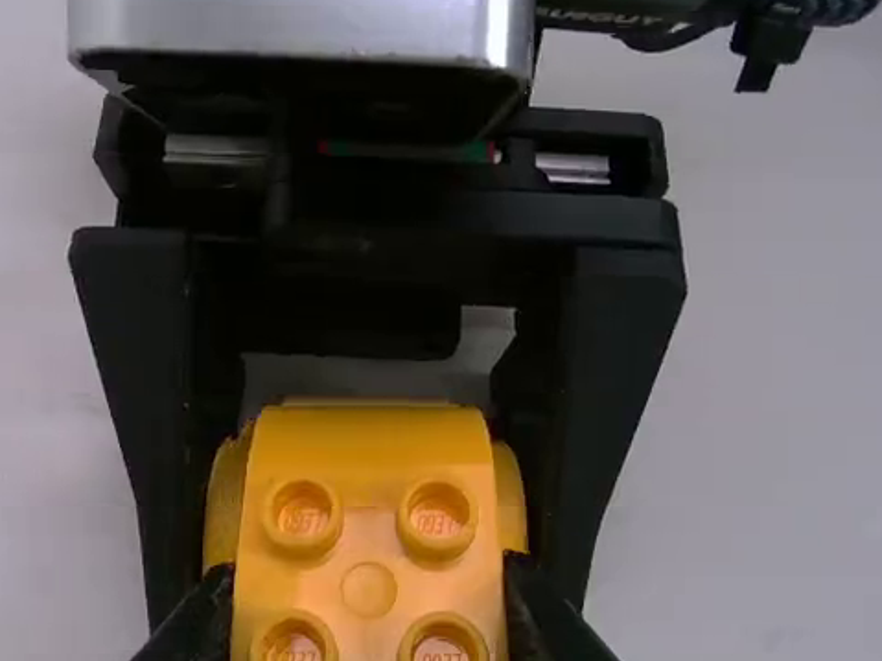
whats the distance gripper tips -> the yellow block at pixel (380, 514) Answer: 1.3 cm.
